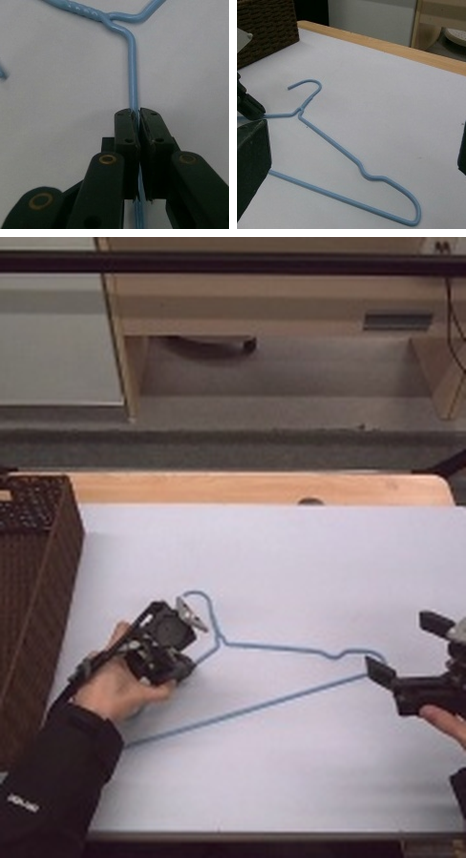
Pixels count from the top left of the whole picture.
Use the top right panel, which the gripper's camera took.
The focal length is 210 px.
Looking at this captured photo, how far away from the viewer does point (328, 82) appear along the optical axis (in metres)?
0.389

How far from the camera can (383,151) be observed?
0.883 ft

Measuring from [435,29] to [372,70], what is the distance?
1.550 meters

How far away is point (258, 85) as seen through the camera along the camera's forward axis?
39.0 centimetres

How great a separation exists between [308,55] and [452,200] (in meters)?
0.399

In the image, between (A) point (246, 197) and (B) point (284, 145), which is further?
(B) point (284, 145)

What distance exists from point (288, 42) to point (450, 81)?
1.235 feet

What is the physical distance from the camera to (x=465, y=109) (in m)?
0.323

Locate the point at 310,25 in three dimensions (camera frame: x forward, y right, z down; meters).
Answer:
(0.645, -0.127, -0.280)

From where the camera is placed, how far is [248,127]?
3.12 inches

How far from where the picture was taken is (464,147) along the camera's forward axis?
92 millimetres

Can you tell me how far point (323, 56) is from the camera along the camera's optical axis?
46.8cm

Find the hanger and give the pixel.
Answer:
[334,143]

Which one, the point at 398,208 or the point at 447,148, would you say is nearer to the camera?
the point at 398,208

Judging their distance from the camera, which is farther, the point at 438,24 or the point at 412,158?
the point at 438,24

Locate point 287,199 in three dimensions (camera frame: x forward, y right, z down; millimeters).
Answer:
(223, -70, 93)

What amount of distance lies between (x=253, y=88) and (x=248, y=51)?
0.107 metres

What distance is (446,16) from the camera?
1266 millimetres
